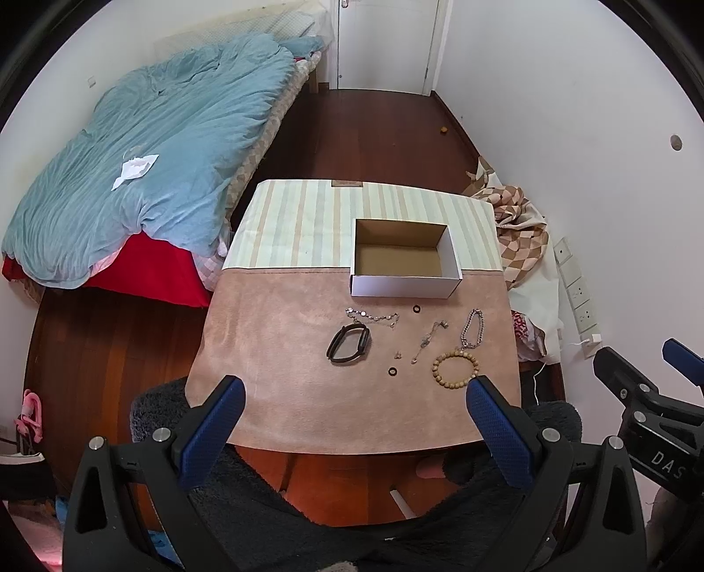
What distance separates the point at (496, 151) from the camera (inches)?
About 46.1 inches.
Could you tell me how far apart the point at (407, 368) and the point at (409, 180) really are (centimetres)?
About 116.9 centimetres.
